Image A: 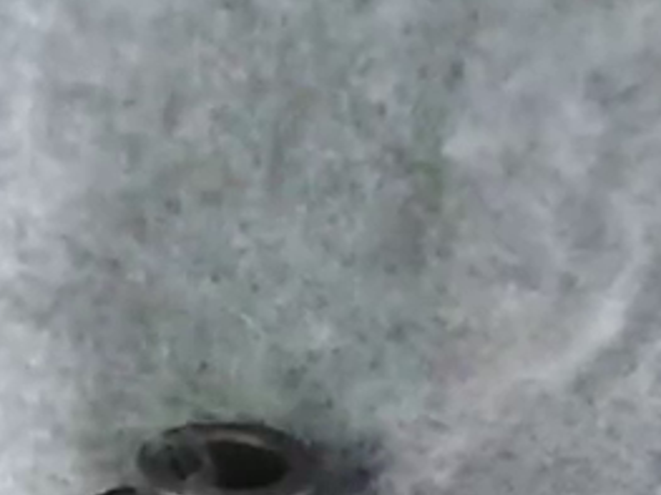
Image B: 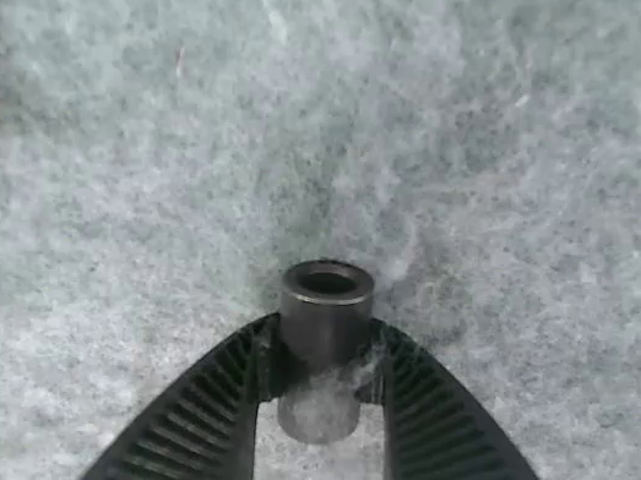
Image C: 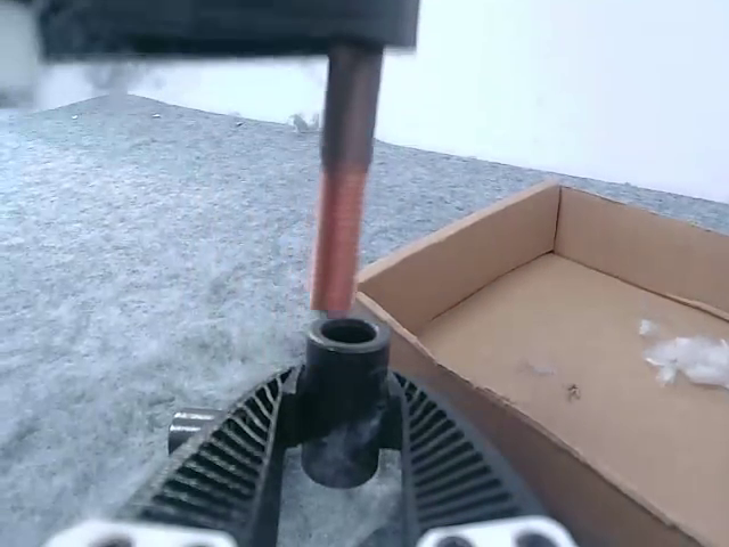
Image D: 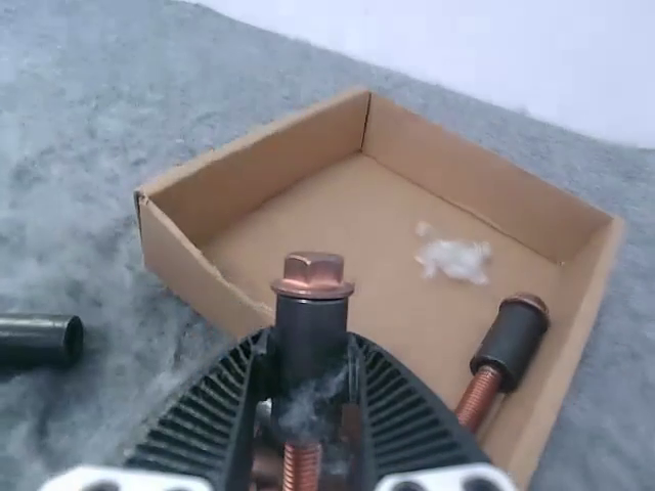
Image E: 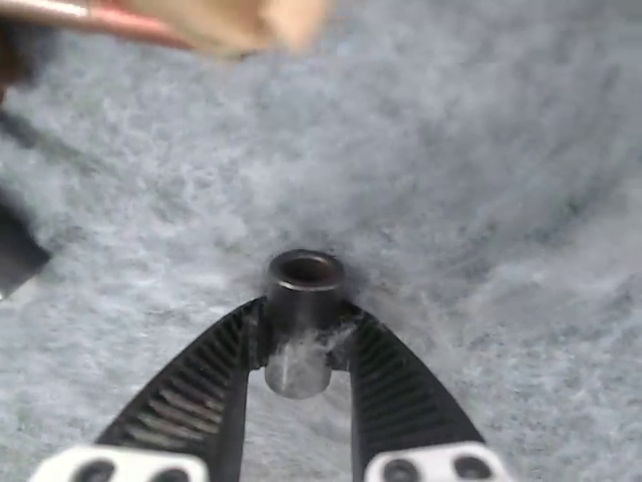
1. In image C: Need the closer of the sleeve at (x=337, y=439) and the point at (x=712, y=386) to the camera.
sleeve at (x=337, y=439)
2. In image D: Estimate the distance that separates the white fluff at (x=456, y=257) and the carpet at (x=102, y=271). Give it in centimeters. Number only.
15.7
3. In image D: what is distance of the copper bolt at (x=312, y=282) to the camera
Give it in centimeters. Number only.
10.4
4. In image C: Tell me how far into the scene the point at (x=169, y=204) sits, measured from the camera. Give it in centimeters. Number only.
35.3
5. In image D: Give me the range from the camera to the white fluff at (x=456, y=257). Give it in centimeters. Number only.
22.1
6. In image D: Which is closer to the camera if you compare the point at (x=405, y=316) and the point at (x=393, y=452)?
point at (x=393, y=452)
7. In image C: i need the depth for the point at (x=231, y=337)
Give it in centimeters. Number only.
22.4
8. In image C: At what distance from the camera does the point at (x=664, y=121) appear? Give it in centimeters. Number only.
36.6
